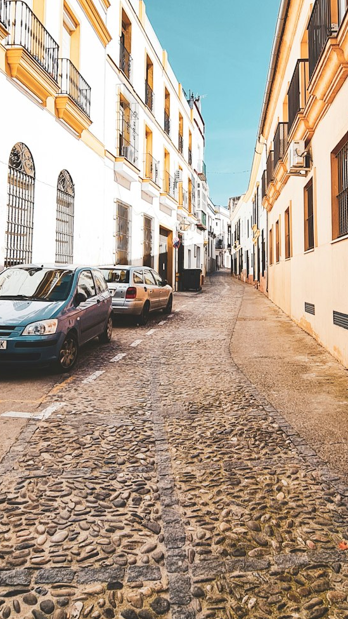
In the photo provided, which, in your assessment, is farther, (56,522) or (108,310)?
(108,310)

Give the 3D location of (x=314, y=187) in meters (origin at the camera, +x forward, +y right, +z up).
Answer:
(10.00, 2.62, 2.29)

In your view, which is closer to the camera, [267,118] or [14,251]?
[14,251]

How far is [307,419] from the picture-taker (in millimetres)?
5080

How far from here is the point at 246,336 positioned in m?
10.8

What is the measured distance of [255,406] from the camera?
554 cm

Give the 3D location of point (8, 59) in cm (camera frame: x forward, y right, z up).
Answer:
(946, -293, 441)

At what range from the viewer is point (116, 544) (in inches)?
118

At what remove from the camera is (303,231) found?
11.8 m

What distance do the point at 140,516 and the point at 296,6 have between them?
12.2 m

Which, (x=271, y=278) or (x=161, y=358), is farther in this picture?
(x=271, y=278)

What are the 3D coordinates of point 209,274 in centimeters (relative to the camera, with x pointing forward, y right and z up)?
(5492, 358, 363)

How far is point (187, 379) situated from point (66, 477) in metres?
3.18

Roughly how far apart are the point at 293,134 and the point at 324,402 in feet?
24.5

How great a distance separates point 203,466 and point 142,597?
5.00 ft

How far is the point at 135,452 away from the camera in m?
4.28

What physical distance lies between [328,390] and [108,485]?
3266mm

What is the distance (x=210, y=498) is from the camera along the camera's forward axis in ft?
11.5

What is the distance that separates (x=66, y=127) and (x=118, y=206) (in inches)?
217

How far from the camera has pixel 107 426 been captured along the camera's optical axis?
4.94m

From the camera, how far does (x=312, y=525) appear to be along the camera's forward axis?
311 centimetres

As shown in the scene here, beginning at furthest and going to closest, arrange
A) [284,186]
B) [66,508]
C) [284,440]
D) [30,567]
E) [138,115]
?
[138,115]
[284,186]
[284,440]
[66,508]
[30,567]

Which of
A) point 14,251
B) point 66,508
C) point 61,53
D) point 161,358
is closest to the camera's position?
point 66,508
